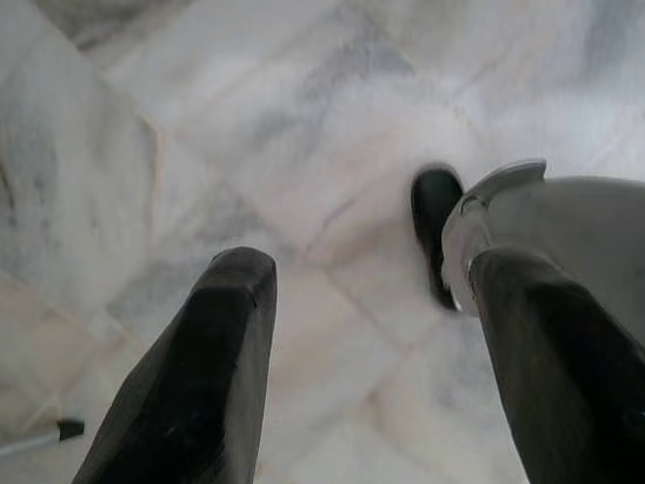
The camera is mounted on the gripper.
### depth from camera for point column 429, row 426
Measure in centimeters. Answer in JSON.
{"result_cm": 66}

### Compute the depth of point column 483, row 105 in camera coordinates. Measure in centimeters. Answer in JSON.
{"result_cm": 59}

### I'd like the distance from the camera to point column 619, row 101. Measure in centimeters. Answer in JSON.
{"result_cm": 58}

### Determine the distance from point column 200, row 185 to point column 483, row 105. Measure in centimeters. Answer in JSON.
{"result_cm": 38}

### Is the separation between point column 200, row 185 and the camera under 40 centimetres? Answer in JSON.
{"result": false}

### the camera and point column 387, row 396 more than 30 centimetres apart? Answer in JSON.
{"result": true}

